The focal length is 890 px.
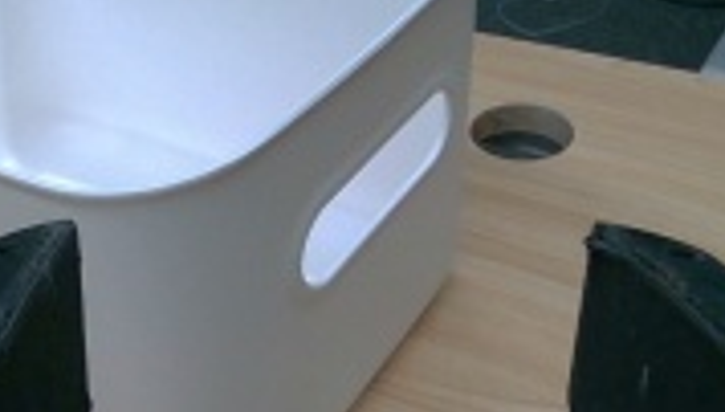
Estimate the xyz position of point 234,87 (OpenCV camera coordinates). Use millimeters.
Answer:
(-60, -54, 406)

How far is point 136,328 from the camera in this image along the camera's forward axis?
0.217 m

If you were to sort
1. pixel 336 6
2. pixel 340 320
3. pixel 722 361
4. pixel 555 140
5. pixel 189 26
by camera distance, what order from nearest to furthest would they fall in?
pixel 722 361, pixel 340 320, pixel 336 6, pixel 189 26, pixel 555 140

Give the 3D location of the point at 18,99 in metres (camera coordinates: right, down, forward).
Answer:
(-0.179, -0.055, 0.444)

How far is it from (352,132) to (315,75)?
0.487 feet

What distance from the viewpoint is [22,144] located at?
44.9cm

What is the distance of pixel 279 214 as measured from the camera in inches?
8.50

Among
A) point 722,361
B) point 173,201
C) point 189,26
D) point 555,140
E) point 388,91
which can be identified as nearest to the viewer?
point 722,361

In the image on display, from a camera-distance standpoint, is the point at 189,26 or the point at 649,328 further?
the point at 189,26

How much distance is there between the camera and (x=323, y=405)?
11.20 inches

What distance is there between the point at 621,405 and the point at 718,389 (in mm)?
17

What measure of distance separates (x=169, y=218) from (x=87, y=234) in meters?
0.021

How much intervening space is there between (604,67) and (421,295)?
0.227 metres

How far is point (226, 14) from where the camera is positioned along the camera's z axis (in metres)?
0.385

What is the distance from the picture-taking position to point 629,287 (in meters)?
0.094

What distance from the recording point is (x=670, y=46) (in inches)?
69.93

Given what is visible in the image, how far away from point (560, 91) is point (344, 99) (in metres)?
0.286

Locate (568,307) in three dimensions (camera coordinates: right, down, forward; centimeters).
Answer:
(8.0, 4.1, 36.2)

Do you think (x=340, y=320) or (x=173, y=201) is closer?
(x=173, y=201)

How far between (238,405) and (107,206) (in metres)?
0.081

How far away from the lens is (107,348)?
0.227 metres

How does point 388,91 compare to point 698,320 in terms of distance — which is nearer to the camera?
point 698,320

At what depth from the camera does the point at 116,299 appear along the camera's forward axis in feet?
0.691
